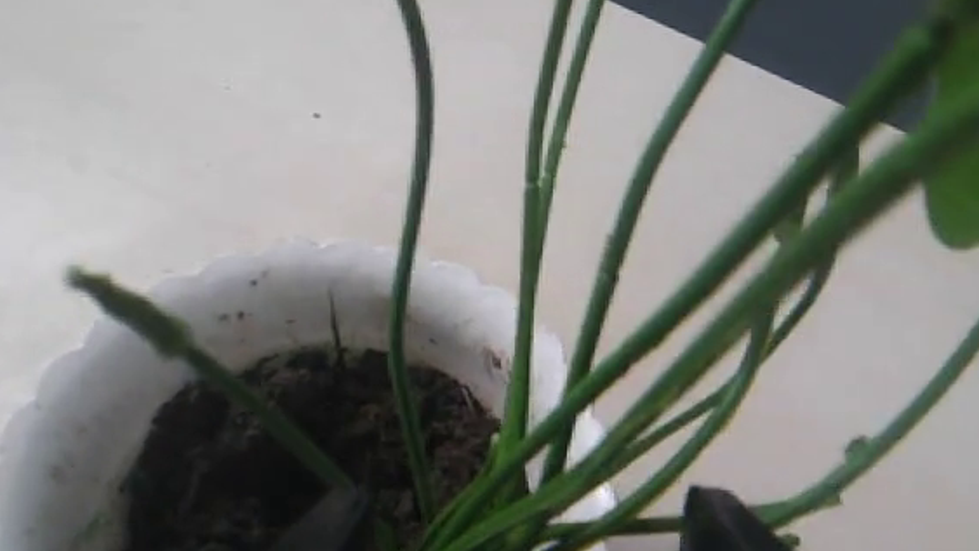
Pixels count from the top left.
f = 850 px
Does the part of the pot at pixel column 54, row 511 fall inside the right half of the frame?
No
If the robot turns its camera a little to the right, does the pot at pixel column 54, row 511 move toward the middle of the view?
No
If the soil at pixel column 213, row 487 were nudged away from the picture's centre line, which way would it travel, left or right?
Left
